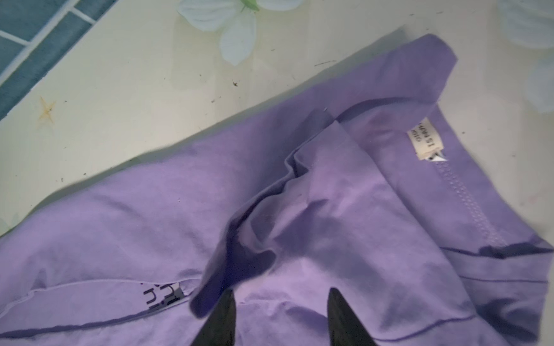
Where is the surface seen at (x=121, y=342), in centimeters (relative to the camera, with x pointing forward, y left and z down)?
(21.8, 16.0, 16.4)

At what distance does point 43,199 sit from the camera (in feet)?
0.809

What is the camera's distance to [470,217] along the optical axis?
0.146 m

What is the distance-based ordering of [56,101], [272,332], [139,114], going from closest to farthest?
[272,332] → [139,114] → [56,101]

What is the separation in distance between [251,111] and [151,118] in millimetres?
104

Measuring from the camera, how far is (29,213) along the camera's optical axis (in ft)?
0.828

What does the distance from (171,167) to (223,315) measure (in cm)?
15.9

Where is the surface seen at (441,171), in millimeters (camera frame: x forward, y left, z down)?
(150, -116, -1)

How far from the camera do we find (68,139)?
236mm

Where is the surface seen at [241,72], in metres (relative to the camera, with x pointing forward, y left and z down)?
(0.187, 0.031, -0.081)

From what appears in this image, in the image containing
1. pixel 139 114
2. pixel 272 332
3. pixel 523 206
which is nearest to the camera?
pixel 523 206

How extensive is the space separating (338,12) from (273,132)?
99mm

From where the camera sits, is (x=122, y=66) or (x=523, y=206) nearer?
(x=523, y=206)

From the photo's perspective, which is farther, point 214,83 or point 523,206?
point 214,83

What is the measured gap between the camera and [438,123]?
151mm

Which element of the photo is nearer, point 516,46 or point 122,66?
point 516,46

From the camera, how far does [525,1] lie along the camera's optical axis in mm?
139

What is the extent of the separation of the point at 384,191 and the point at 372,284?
6.3 cm

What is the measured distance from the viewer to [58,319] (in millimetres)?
241

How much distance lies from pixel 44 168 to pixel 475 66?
416 millimetres

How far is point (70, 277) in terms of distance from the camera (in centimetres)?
23.5

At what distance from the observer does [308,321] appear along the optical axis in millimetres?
174

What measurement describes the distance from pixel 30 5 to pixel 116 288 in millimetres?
274
